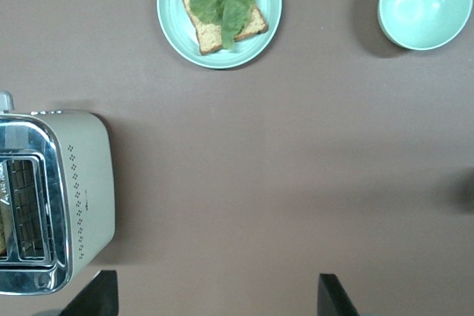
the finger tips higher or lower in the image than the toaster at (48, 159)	lower
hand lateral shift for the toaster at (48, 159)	24 centimeters to the left
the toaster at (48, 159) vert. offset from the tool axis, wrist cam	4 centimeters up
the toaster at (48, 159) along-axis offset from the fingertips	28 centimeters
